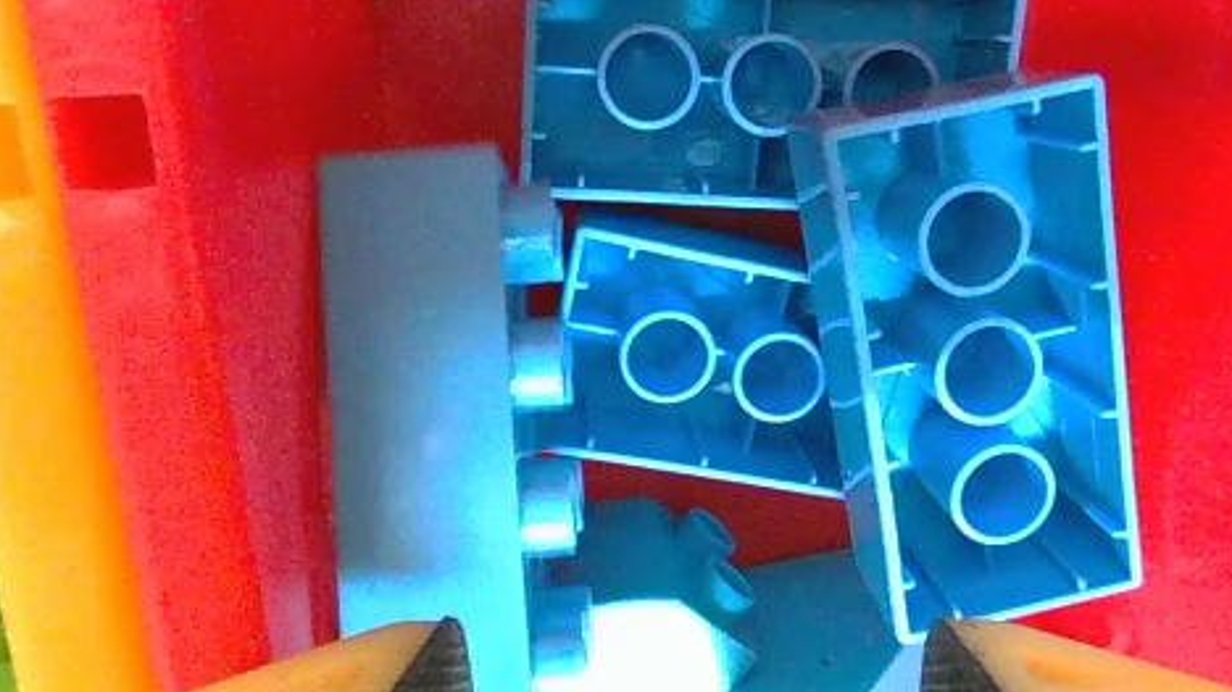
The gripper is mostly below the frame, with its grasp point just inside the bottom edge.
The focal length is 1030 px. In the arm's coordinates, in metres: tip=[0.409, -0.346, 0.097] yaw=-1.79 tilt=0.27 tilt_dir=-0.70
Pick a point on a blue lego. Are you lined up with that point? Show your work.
Blue lego: pixel (677, 61)
Spot straight below the gripper: (649, 469)
Gap right in the picture ≈ 0.005 m
Gap up in the picture ≈ 0.054 m
Picture right, in the arm's axes = (cos(yaw), sin(yaw)) = (cos(-1.79), sin(-1.79)) = (-0.217, -0.976)
Picture up, in the arm's axes = (-sin(yaw), cos(yaw)) = (0.976, -0.217)
Move = gap right × picture right + gap up × picture up = 0.005 × (-0.217, -0.976) + 0.054 × (0.976, -0.217) = (0.052, -0.017) m
Goal = tip + move = (0.409, -0.346) + (0.052, -0.017) = (0.461, -0.363) m
Distance to move = √(0.052² + (-0.017)²) = 0.055 m
Lined up (within 0.02 m)? 0.055 ≥ 0.02, so no
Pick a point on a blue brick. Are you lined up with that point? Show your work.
Blue brick: pixel (688, 324)
Spot straight below the gripper: (649, 469)
Gap right in the picture ≈ 0.006 m
Gap up in the picture ≈ 0.020 m
Picture right, in the arm's axes = (cos(yaw), sin(yaw)) = (cos(-1.79), sin(-1.79)) = (-0.217, -0.976)
Picture up, in the arm's axes = (-sin(yaw), cos(yaw)) = (0.976, -0.217)
Move = gap right × picture right + gap up × picture up = 0.006 × (-0.217, -0.976) + 0.020 × (0.976, -0.217) = (0.018, -0.010) m
Goal = tip + move = (0.409, -0.346) + (0.018, -0.010) = (0.427, -0.356) m
Distance to move = √(0.018² + (-0.010)²) = 0.021 m
Lined up (within 0.02 m)? 0.021 ≥ 0.02, so no
